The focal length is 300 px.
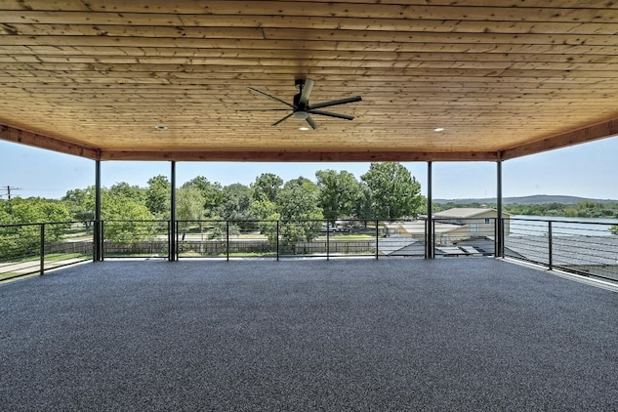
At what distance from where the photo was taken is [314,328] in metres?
2.61

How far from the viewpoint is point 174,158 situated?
601 centimetres

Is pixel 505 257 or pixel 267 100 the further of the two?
pixel 505 257

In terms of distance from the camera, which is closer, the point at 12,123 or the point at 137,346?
the point at 137,346

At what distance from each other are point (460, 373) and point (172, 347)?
2041 mm

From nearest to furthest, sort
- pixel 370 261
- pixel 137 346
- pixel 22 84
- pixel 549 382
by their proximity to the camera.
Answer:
1. pixel 549 382
2. pixel 137 346
3. pixel 22 84
4. pixel 370 261

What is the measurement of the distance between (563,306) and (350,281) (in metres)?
2.37

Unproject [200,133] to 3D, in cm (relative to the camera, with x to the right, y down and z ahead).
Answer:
(-168, -113, 467)

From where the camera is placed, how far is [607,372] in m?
1.92

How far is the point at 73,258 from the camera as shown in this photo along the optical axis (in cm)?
593

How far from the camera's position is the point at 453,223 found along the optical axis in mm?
6212

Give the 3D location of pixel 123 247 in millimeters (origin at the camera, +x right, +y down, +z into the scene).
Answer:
(-5319, 1188, 8657)

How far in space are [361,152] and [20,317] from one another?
17.8ft

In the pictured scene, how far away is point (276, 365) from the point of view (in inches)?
79.6

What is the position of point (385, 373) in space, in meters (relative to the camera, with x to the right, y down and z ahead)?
(0.49, 1.07, 1.92)

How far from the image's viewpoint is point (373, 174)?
750 inches

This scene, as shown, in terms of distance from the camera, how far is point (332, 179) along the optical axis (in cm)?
2027

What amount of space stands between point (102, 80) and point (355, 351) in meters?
3.21

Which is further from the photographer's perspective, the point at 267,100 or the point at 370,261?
the point at 370,261

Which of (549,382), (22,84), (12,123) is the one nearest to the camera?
(549,382)

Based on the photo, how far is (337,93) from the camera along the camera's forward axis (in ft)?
10.1

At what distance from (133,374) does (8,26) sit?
2385mm

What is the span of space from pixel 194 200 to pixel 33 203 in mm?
8811
